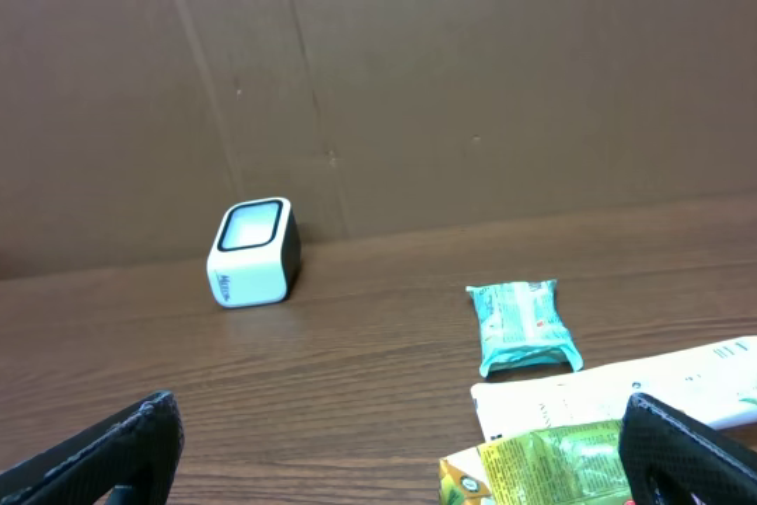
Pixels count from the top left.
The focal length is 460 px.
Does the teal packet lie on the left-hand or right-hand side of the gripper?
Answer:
right
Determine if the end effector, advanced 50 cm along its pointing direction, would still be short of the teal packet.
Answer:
no
